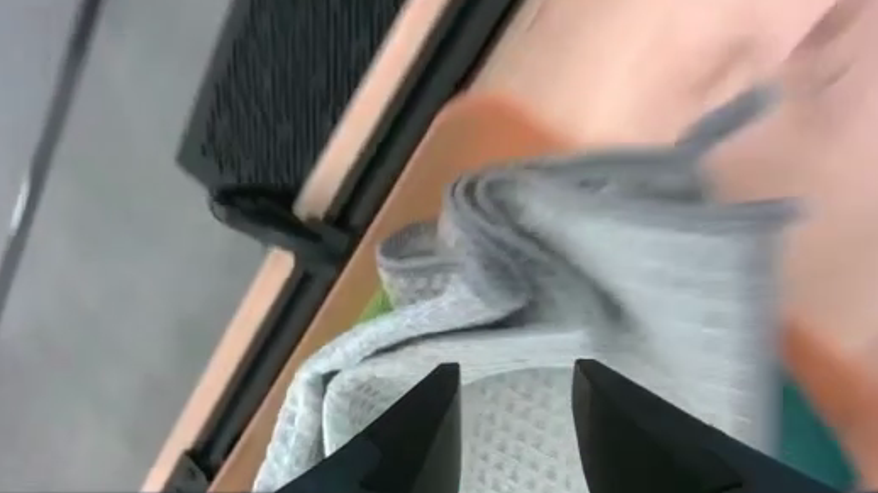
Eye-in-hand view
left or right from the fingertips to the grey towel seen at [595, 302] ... right
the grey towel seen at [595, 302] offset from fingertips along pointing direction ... 1.9 inches
